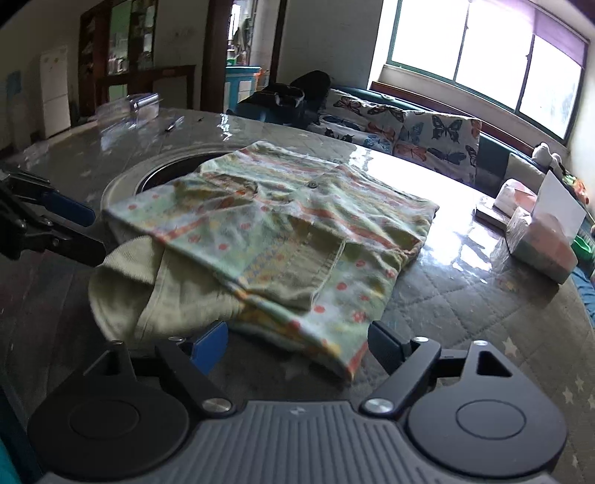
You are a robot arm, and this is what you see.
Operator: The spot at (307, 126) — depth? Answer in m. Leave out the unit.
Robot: 1.74
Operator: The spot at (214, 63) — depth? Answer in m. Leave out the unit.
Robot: 2.19
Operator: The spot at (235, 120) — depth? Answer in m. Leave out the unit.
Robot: 0.64
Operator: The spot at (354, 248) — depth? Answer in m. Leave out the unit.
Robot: 0.25
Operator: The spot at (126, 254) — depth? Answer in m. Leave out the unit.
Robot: 0.19
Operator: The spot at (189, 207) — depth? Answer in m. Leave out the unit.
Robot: 0.28
